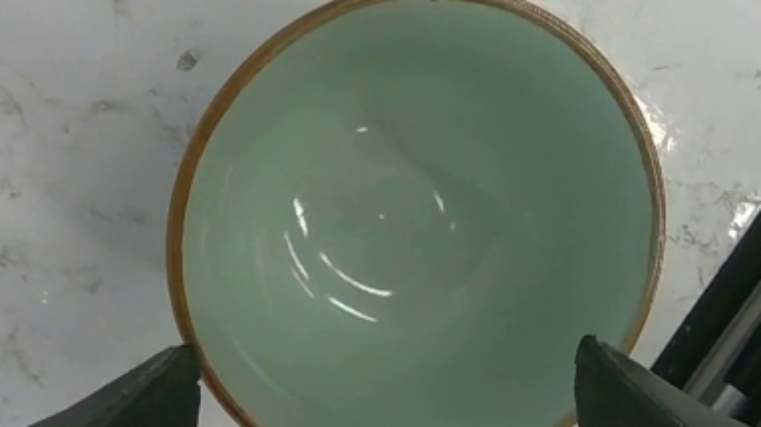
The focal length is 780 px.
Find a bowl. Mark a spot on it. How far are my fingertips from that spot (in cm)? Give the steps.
Where the fingertips would meet: pixel (386, 361), depth ≈ 14.9 cm
Bowl: pixel (416, 199), depth ≈ 22.4 cm
Ahead = object depth − fingertip depth = 22.4 − 14.9 = 7.5 cm
Right of the fingertips ≈ 0.8 cm
Down from the fingertips ≈ -3.7 cm
Distance = √(ahead² + right² + down²) = √(7.5² + 0.8² + (-3.7)²) = 8.4 cm
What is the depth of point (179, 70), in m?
0.218
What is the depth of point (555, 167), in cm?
20.6
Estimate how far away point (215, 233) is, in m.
0.181
